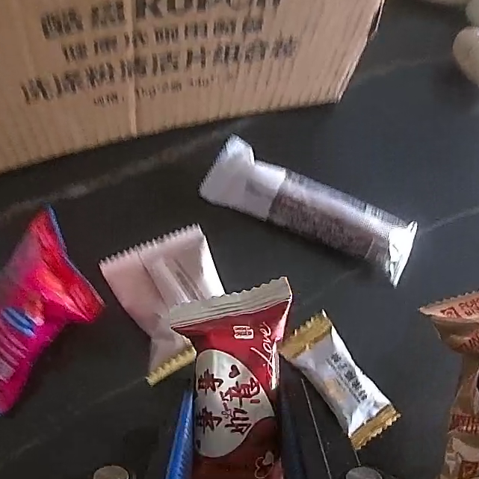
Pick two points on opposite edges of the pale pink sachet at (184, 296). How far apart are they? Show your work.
True span ≈ 4.0 cm
Edges: (133, 319), (220, 282)
Span in the image = √((220 - 133)² + (319 - 282)²) = 95 px
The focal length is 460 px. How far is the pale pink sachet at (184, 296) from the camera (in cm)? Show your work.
Distance from the camera = focal length × true span / span in the image = 460 × 4.0 / 95 = 19.4 cm
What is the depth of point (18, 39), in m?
0.152
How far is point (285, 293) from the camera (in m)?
0.130
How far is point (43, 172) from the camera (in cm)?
22.7
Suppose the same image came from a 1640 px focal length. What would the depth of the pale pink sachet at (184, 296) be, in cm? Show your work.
Distance from the camera = focal length × true span / span in the image = 1640 × 4.0 / 95 = 69.1 cm
